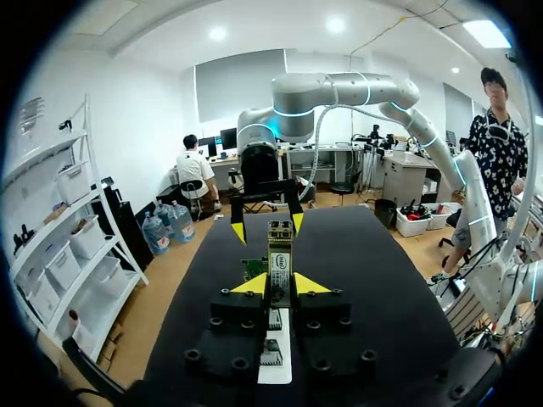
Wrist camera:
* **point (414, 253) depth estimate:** 1.34 m
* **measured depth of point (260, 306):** 0.07 m
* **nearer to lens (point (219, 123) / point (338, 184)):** point (338, 184)
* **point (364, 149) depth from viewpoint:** 2.32 m
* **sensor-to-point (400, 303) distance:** 0.31 m
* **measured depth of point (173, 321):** 0.31 m
